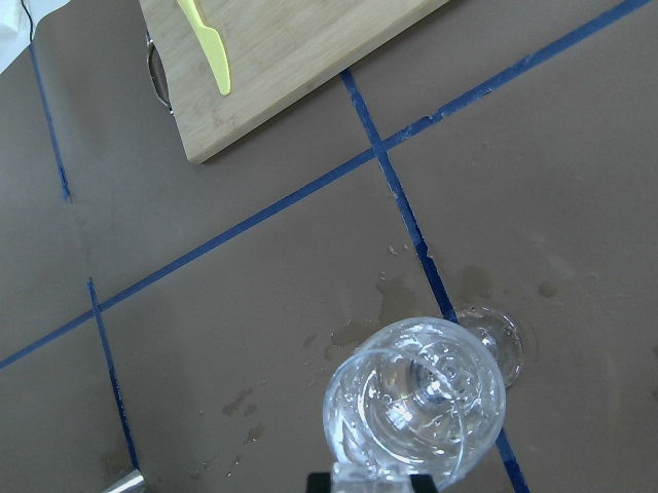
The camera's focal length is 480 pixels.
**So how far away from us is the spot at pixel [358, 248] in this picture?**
Seen from the camera, the spot at pixel [358, 248] lies at a depth of 16.7 inches.

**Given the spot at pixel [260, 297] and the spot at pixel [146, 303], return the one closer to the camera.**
In the comparison between the spot at pixel [260, 297] and the spot at pixel [146, 303], the closer to the camera is the spot at pixel [260, 297].

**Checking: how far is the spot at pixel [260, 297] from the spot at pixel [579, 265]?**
The spot at pixel [260, 297] and the spot at pixel [579, 265] are 11.1 inches apart.

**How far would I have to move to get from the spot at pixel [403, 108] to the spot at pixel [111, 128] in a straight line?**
The segment joining the spot at pixel [403, 108] and the spot at pixel [111, 128] has a length of 14.8 inches.

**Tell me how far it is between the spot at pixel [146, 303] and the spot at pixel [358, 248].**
The Euclidean distance from the spot at pixel [146, 303] to the spot at pixel [358, 248] measures 10.7 inches.

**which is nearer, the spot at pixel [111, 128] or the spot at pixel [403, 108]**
Between the spot at pixel [111, 128] and the spot at pixel [403, 108], the one closer to the camera is the spot at pixel [403, 108].

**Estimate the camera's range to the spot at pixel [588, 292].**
The depth at the spot at pixel [588, 292] is 13.3 inches.

